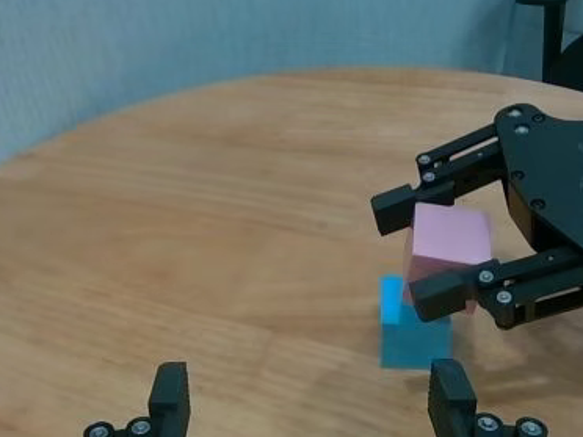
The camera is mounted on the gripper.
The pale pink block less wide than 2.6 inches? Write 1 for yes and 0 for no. 1
